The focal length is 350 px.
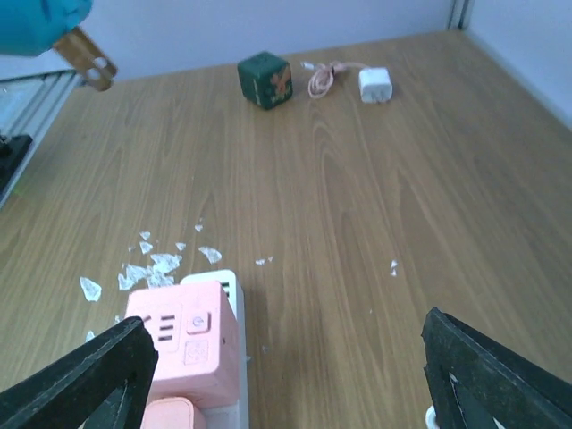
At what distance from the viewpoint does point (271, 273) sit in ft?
1.073

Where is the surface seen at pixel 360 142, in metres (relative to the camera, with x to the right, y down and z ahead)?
(0.092, -0.092, 0.438)

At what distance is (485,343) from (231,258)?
0.288 m

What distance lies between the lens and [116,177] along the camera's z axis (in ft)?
1.457

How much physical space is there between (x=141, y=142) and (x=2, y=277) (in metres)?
0.231

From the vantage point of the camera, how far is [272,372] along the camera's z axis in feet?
0.881

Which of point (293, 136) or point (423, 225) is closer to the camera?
point (423, 225)

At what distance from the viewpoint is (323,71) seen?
0.516 metres

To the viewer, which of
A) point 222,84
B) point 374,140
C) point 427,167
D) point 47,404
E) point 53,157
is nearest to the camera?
point 47,404

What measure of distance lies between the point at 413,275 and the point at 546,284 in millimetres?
108

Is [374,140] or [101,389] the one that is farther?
[374,140]

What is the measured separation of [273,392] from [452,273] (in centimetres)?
18.2

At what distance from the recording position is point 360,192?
382mm

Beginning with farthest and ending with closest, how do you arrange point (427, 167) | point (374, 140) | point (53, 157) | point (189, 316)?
1. point (53, 157)
2. point (374, 140)
3. point (427, 167)
4. point (189, 316)

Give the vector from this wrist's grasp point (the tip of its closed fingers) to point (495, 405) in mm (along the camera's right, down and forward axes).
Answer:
(38, 2, -32)

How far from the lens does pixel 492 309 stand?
28.2 centimetres

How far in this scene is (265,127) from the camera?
1.578ft

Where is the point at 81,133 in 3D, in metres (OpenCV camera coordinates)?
(-0.310, -0.124, 0.522)

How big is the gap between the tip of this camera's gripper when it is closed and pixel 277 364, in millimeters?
195

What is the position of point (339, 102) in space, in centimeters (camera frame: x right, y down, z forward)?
(7.4, -16.3, 50.2)

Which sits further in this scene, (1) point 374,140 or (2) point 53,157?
(2) point 53,157

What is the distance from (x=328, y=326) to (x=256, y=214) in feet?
0.479

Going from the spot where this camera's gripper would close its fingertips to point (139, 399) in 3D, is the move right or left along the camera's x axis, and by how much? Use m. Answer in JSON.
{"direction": "left", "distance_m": 0.037}

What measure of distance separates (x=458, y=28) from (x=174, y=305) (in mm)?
721

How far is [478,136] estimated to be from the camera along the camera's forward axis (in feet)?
1.388

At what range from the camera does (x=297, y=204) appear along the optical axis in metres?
0.381

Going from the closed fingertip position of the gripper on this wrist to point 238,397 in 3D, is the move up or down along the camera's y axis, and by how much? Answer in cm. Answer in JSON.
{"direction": "down", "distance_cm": 8.6}
